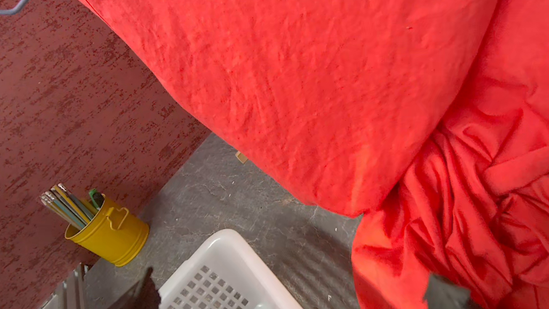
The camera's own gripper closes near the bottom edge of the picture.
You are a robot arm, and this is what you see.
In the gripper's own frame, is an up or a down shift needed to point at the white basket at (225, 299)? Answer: down
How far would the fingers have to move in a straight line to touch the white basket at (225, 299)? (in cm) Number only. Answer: 29.7
